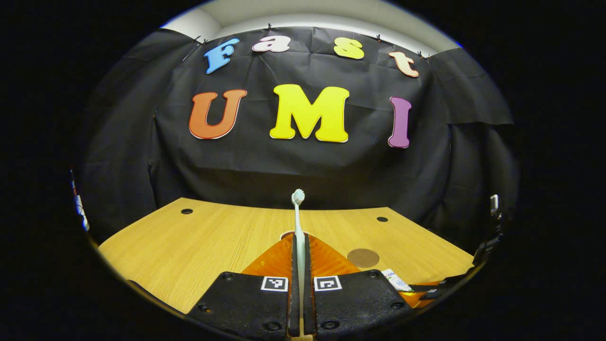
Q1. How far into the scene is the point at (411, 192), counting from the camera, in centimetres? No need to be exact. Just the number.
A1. 65

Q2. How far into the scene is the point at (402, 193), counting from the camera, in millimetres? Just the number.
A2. 670

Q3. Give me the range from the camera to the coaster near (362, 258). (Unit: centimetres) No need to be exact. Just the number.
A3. 32

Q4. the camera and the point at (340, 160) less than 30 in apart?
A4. Yes.

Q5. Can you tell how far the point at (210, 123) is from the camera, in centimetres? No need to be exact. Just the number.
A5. 57

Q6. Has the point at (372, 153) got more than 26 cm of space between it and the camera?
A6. Yes.

